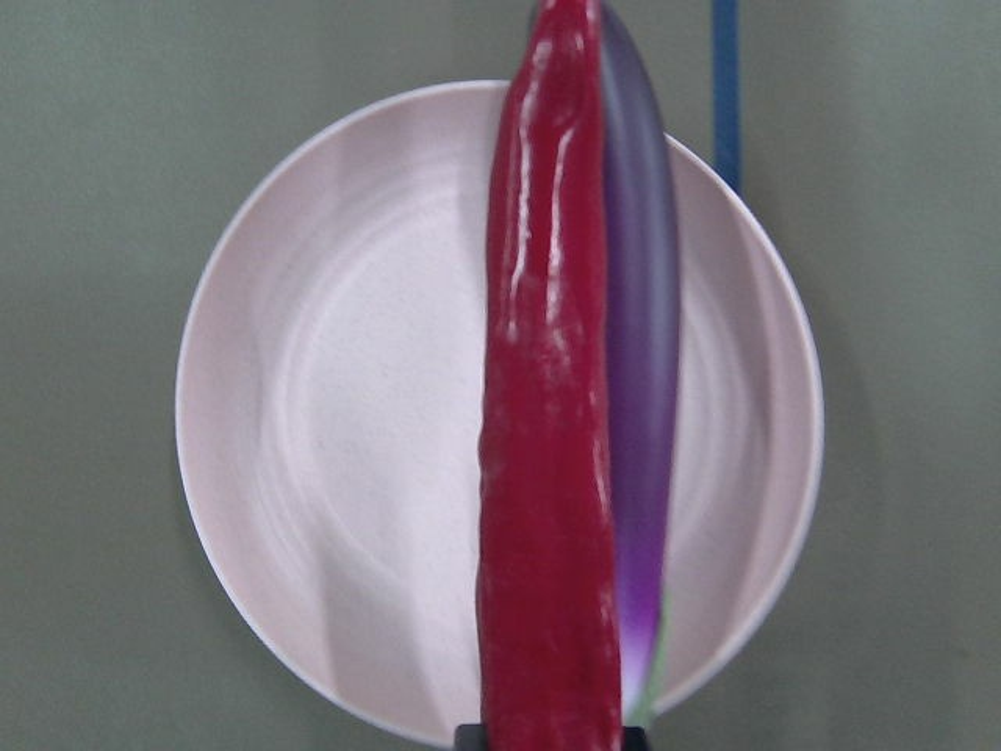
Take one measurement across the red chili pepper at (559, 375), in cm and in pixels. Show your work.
Real span ~ 2.8 cm
Edge pixels: (486, 378), (605, 374)
Span in the image = sqrt((605 - 486)**2 + (378 - 374)**2) = 119 px
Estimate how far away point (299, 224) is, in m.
0.285
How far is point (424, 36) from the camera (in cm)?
30.2
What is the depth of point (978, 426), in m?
0.255
